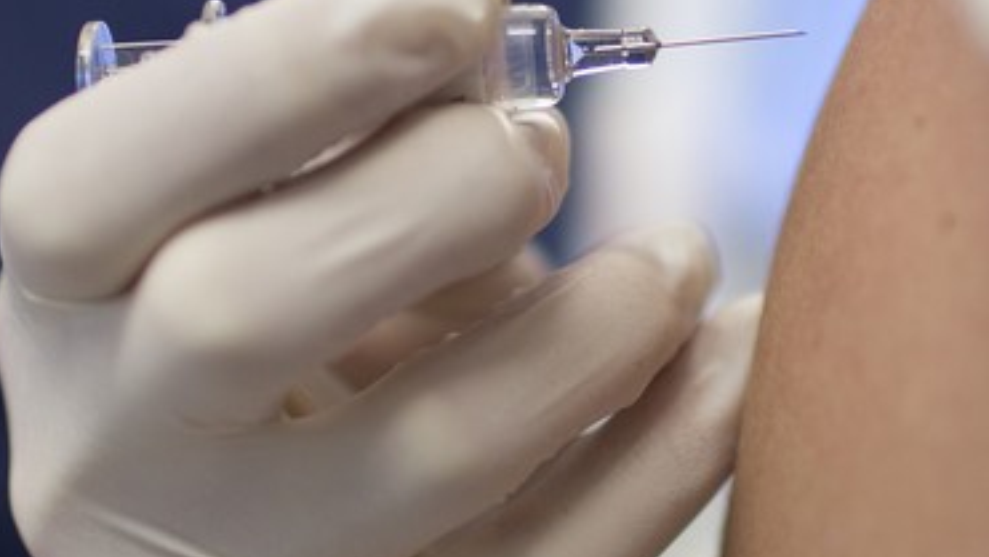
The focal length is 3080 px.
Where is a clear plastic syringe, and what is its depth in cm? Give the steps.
Location: (502, 70)
Endpoints: (75, 54), (801, 33)
Span in the image = √((801 - 75)² + (54 - 33)²) = 726 px
Actual span ≈ 9.7 cm
Depth = focal length · actual span / span in the image = 3080 · 9.7 / 726 = 41.2 cm
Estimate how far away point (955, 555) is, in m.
0.369
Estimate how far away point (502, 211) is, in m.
0.393
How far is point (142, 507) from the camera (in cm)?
41.6
